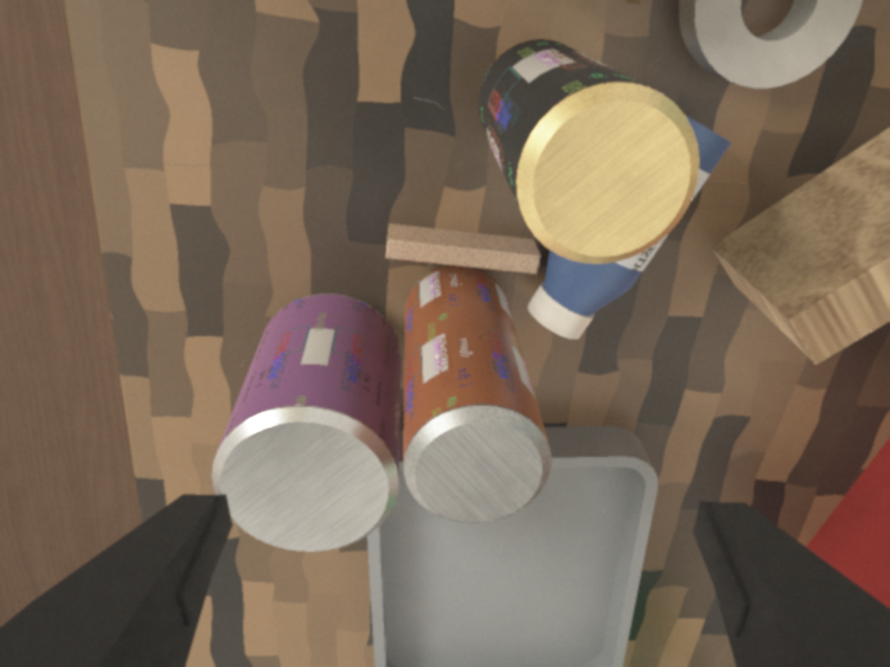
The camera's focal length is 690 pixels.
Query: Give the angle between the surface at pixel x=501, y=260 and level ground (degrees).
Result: 2°
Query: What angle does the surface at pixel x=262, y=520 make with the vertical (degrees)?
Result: 90°
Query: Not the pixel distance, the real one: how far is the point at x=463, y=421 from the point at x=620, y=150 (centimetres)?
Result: 10.0 centimeters
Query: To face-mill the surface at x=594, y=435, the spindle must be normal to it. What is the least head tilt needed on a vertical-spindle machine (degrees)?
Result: 90°
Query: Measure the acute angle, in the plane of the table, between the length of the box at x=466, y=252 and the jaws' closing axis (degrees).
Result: 8°
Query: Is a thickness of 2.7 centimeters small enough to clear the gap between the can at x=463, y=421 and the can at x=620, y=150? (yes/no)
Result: Yes
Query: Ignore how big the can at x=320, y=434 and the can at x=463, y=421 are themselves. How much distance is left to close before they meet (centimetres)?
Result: 0.7 centimeters
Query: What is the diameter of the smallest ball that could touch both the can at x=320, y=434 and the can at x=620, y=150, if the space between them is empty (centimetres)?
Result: 10.1 centimeters
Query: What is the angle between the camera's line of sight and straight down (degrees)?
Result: 28°
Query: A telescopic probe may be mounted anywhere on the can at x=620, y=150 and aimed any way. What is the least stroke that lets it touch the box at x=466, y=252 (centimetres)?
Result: 3.9 centimeters
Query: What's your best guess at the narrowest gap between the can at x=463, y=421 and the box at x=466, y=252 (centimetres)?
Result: 0.7 centimeters
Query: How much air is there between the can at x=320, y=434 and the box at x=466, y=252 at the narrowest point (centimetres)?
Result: 3.4 centimeters
